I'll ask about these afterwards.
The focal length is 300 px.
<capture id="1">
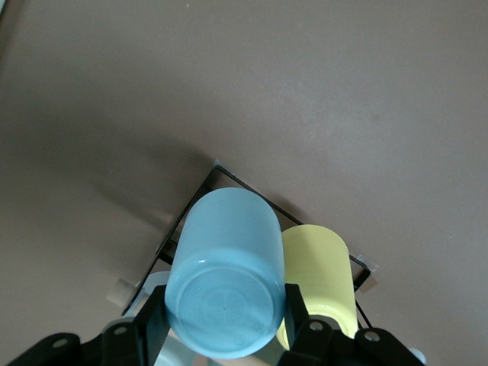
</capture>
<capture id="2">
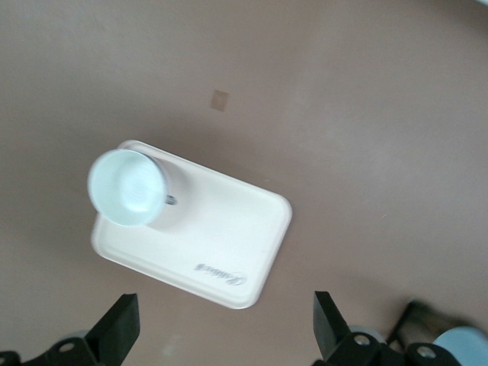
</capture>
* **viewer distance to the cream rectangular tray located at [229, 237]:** 507 millimetres.
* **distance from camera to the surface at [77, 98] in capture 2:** 485 millimetres.
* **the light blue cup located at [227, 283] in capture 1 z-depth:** 134 millimetres.
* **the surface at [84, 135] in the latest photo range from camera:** 495 millimetres.
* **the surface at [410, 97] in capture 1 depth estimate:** 315 millimetres.
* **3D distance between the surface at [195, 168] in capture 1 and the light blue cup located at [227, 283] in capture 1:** 215 millimetres.
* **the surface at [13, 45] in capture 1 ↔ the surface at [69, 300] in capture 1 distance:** 300 millimetres.
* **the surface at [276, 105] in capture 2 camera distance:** 463 millimetres.
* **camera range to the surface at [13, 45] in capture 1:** 299 millimetres.
